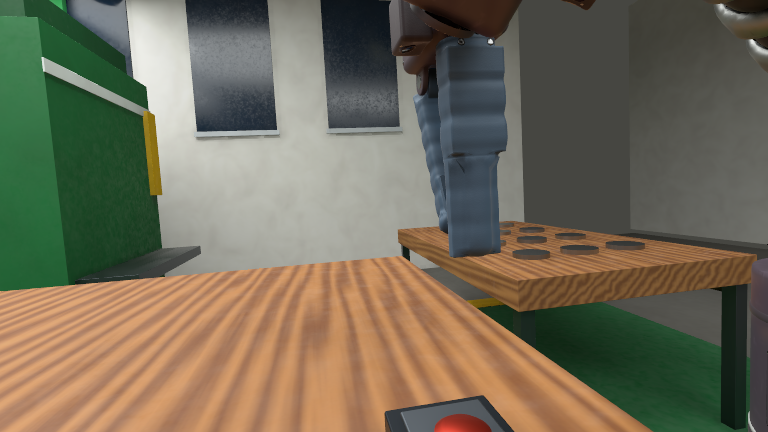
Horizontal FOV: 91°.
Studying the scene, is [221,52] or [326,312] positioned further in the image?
[221,52]

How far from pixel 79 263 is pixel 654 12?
951.0 centimetres

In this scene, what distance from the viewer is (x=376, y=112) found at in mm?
5045

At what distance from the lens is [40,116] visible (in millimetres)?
2145

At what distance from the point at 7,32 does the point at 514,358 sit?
2.996m

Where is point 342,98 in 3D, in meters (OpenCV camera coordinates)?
(-0.540, -1.529, 4.952)

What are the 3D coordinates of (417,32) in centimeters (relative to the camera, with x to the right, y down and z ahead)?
(2.2, -11.8, 24.5)

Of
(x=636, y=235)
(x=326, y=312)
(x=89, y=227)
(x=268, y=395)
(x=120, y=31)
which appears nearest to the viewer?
(x=268, y=395)

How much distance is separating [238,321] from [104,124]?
9.094ft

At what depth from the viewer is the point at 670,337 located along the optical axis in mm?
2633

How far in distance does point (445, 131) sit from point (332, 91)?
16.308 feet

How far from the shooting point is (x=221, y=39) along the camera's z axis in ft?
15.225

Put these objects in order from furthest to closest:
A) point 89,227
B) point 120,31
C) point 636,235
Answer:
point 636,235
point 120,31
point 89,227

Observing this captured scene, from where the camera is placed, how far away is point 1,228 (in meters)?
2.142

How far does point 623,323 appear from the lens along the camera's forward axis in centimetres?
292.9

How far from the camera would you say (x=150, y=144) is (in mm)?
3409

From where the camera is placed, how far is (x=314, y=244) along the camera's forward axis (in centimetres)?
501.6

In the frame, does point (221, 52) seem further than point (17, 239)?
Yes

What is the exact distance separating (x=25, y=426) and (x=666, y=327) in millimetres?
3492

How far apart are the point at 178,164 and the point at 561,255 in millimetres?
4474

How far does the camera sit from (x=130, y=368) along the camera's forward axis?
1.834 feet

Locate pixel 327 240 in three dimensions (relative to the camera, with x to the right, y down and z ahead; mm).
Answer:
(-749, 325, 5045)

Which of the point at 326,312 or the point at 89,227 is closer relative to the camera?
the point at 326,312
